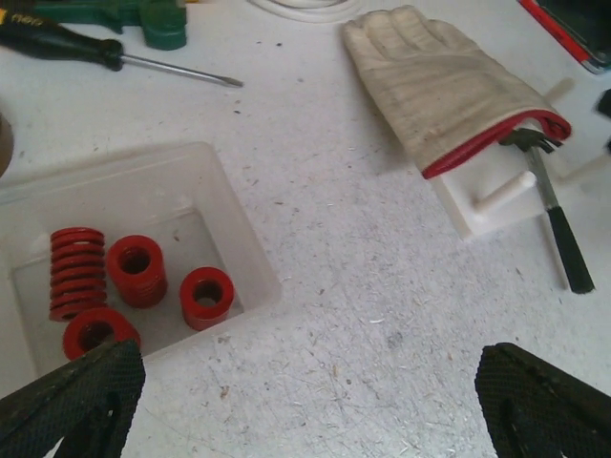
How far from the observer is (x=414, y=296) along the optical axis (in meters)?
0.297

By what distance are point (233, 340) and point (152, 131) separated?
177 millimetres

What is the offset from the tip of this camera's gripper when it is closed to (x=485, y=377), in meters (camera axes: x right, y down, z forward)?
(0.046, 0.005, 0.004)

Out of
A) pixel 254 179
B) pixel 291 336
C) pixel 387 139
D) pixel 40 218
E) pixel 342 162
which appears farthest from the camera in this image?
pixel 387 139

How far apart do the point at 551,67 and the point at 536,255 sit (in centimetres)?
29.9

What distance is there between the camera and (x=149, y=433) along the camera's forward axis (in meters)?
0.216

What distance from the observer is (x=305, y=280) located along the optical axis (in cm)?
27.9

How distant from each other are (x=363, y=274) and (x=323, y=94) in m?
0.182

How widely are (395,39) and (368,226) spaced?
22.4 centimetres

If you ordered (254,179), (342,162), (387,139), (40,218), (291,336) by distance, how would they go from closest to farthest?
(40,218) → (291,336) → (254,179) → (342,162) → (387,139)

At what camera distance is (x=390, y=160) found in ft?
1.143

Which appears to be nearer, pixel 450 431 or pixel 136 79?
pixel 450 431

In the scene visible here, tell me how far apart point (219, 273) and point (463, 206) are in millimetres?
228

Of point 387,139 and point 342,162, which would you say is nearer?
point 342,162

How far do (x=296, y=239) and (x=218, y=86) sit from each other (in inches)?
6.28

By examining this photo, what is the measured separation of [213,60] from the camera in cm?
34.2

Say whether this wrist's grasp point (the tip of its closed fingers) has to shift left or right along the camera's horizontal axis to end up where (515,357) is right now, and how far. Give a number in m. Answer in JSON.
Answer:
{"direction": "right", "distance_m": 0.046}

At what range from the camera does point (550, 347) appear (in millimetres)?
311

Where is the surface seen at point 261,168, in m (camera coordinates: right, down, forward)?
(-0.042, -0.054, 0.308)

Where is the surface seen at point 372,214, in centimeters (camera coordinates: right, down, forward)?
(5.2, -1.7, 31.9)

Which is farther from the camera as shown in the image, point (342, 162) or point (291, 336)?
point (342, 162)

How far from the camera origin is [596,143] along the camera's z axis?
0.445 metres

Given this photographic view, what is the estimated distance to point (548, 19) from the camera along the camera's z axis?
1.694ft

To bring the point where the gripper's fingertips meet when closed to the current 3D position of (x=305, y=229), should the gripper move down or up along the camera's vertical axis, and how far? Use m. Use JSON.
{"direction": "up", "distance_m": 0.037}

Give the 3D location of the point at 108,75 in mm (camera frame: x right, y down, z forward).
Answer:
(-169, -131, 306)

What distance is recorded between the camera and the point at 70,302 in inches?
8.07

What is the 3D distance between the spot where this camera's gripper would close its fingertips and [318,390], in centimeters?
17.1
